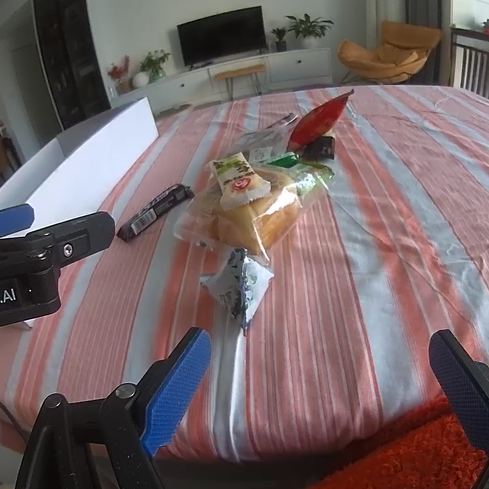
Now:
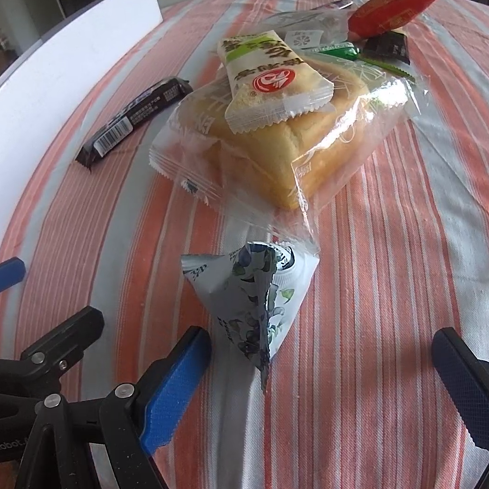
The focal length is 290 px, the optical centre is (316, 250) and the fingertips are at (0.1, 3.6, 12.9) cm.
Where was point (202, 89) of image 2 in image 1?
[204, 191]
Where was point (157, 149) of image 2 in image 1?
[179, 226]
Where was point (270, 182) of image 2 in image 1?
[244, 236]
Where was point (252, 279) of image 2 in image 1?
[236, 266]
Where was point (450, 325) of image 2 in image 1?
[351, 297]
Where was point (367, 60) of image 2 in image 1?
[303, 162]
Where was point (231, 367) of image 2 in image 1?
[225, 330]
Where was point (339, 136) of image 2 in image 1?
[279, 210]
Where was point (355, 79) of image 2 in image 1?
[286, 178]
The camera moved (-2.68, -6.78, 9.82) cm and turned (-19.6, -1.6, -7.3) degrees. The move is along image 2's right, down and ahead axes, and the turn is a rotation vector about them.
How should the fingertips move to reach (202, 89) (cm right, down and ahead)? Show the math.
Same point in image 1: (204, 191)
Lens distortion: too large to triangulate
Depth by eye: about 12.2 cm
Right of the camera: about -5.8 cm
Down from the camera: about -8.2 cm
From the fingertips = (right, down, depth) - fingertips = (-5.8, -8.2, 12.2) - (0.1, 3.6, 12.9) = (-5.9, -11.8, -0.7) cm
Is that point where the fingertips would close? no
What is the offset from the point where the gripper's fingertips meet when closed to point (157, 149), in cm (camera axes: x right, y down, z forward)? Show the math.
Same point in image 1: (179, 226)
Lens distortion: too large to triangulate
Depth by eye: about 13.2 cm
Right of the camera: about -8.6 cm
Down from the camera: about -5.4 cm
From the fingertips = (right, down, depth) - fingertips = (-8.6, -5.4, 13.2) - (0.1, 3.6, 12.9) = (-8.7, -9.0, 0.3) cm
Is that point where the fingertips would close? no
